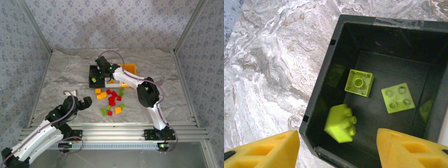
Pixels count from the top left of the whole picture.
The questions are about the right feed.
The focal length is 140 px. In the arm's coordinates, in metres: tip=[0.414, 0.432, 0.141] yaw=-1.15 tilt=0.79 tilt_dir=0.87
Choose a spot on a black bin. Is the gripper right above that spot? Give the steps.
Black bin: pixel (325, 81)
Spot straight below the gripper: (369, 126)
Gap right in the image ≈ -0.030 m
Gap up in the image ≈ 0.052 m
Image right, in the arm's axes = (cos(yaw), sin(yaw)) = (cos(-1.15), sin(-1.15)) = (0.408, -0.913)
Image up, in the arm's axes = (-sin(yaw), cos(yaw)) = (0.913, 0.408)
Move = gap right · image right + gap up · image up = -0.030 · (0.408, -0.913) + 0.052 · (0.913, 0.408) = (0.035, 0.049) m
New position = tip + move = (0.414, 0.432) + (0.035, 0.049) = (0.449, 0.481) m
Length of the move = √(0.035² + 0.049²) = 0.060 m
Lined up (within 0.02 m)? 0.060 ≥ 0.02, so no
